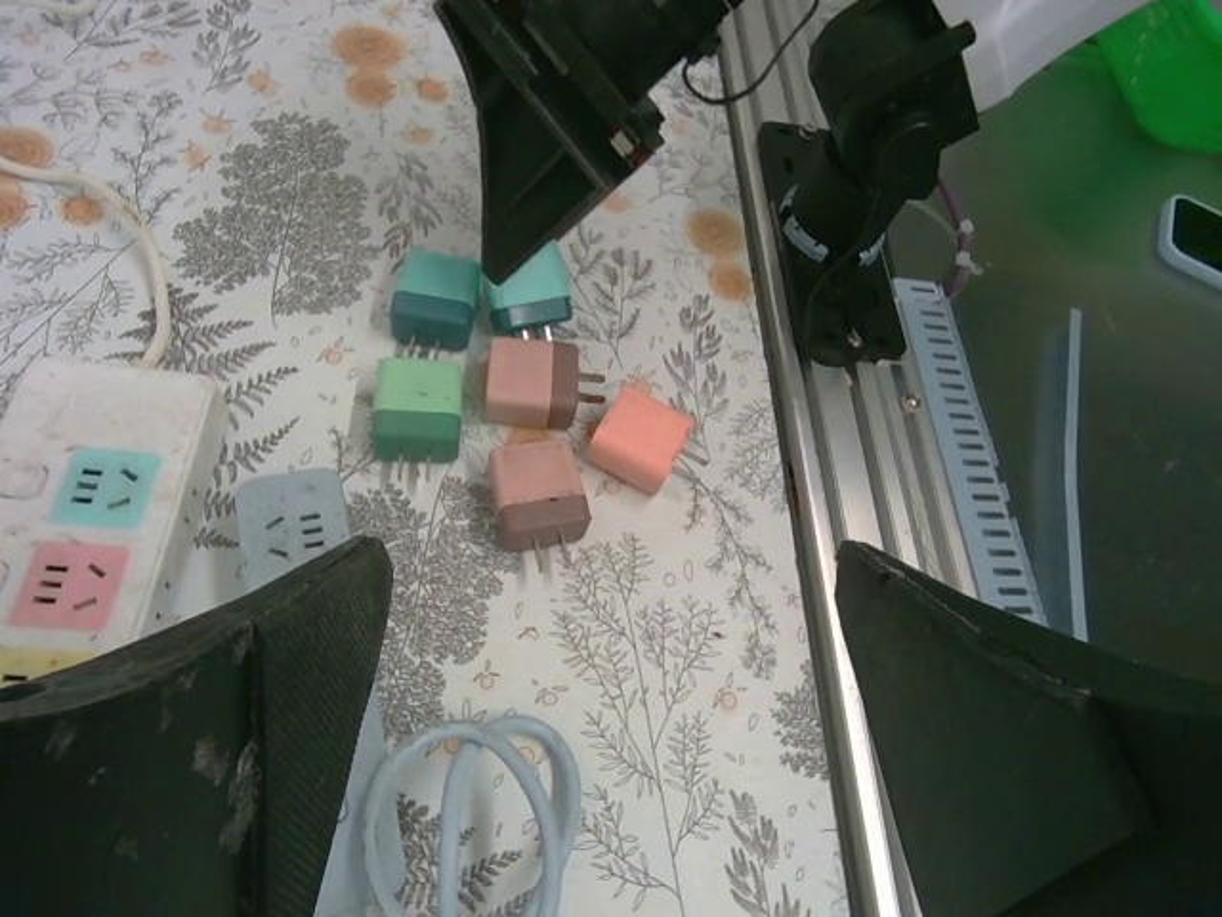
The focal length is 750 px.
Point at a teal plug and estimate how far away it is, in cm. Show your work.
Location: (531, 300)
Edges: (488, 298), (568, 281)
Apparent size = sqrt((568 - 488)^2 + (298 - 281)^2) = 82 px
Real size: about 4.5 cm
Depth = focal length * real size / apparent size = 750 * 4.5 / 82 = 41.2 cm
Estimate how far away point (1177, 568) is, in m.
0.430
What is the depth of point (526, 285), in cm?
40.1
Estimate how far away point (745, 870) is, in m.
0.314
